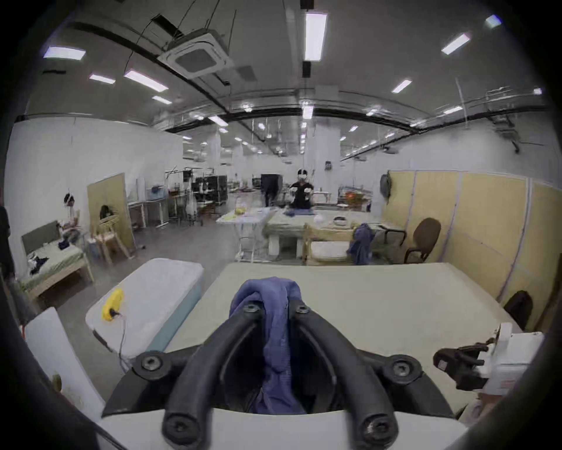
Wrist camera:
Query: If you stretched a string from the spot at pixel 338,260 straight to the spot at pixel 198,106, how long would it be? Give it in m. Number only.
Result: 7.48
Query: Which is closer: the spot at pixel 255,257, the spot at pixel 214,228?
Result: spot at pixel 255,257
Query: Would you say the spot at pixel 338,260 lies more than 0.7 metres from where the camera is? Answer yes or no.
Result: Yes.
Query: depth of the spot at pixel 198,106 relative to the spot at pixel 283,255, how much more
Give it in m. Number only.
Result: 2.71
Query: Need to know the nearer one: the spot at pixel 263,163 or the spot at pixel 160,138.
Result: spot at pixel 160,138
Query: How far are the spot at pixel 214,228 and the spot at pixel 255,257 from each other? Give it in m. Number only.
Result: 1.79
